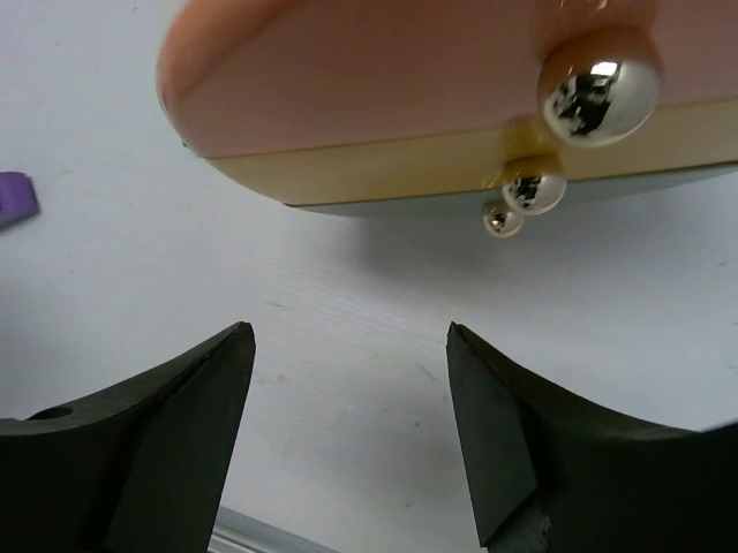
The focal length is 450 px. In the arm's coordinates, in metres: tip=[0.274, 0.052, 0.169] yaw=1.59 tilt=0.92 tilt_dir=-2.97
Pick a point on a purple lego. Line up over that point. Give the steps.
Purple lego: pixel (19, 204)
Where the gripper would land: (406, 312)
Offset right in the image ≈ -0.297 m
Offset up in the image ≈ 0.081 m
Image right, in the arm's axes = (cos(yaw), sin(yaw)) = (cos(1.59), sin(1.59)) = (-0.019, 1.000)
Image up, in the arm's axes = (-sin(yaw), cos(yaw)) = (-1.000, -0.019)
Move = offset right × image right + offset up × image up = -0.297 × (-0.019, 1.000) + 0.081 × (-1.000, -0.019) = (-0.075, -0.299) m
New position = tip + move = (0.274, 0.052) + (-0.075, -0.299) = (0.199, -0.247) m
Distance to move = √((-0.075)² + (-0.299)²) = 0.308 m
Lined up before the move (within 0.02 m)? 0.308 ≥ 0.02, so no
